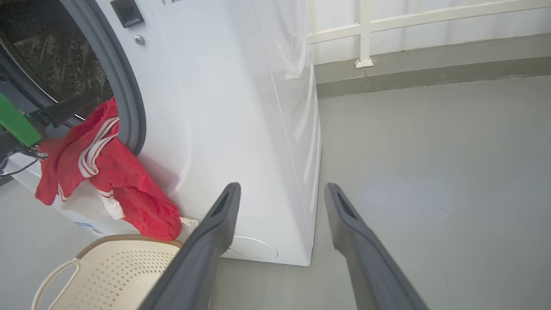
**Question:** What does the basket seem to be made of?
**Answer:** Cream-coloured plastic.

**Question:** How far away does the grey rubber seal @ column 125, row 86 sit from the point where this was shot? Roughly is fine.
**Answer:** 21 centimetres.

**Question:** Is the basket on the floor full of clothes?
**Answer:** No, the part of the basket in view looks empty.

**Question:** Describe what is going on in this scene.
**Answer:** A green and black gripper is at the round opening of a white front-loading machine, where red fabric with white stripes hangs out. A cream basket with holes sits below on a grey floor, and a pale railing runs along a low ledge behind. Two dark gripper fingers reach in from the bottom edge of the view.

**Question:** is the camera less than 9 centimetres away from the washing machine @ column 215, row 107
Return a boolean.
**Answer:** False

